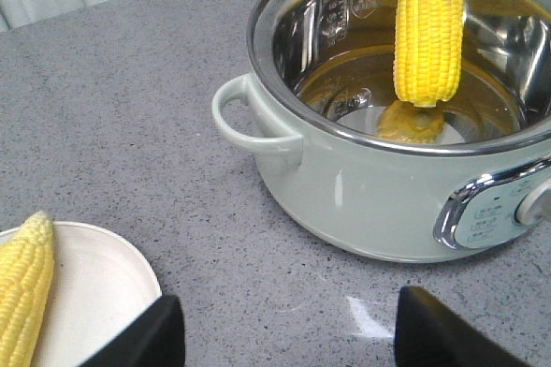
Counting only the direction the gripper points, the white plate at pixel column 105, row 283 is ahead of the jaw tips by 20.3 centimeters.
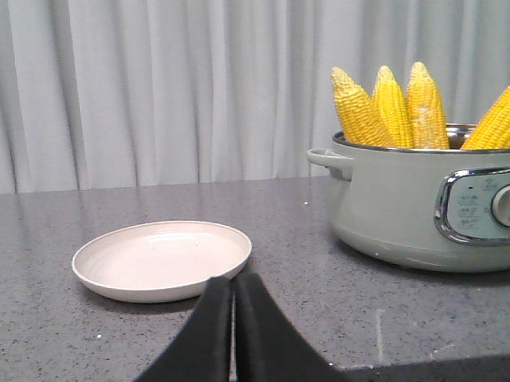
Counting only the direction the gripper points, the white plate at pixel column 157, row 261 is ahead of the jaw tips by 34.1 centimeters.
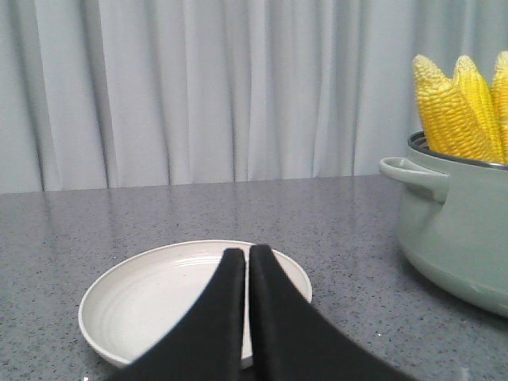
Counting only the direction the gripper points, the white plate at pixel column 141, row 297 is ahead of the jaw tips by 20.0 centimeters.
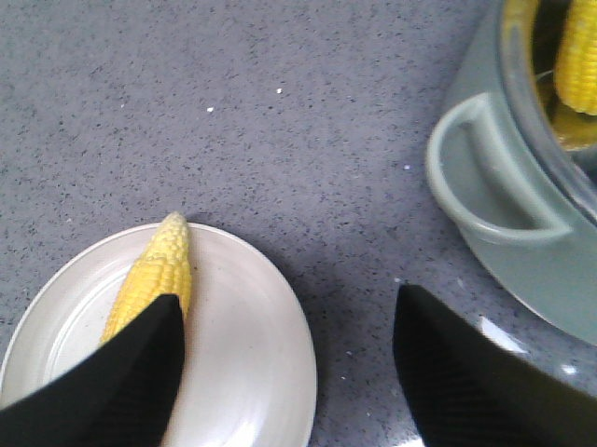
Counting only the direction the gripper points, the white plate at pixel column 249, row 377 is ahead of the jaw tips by 12.9 centimeters.
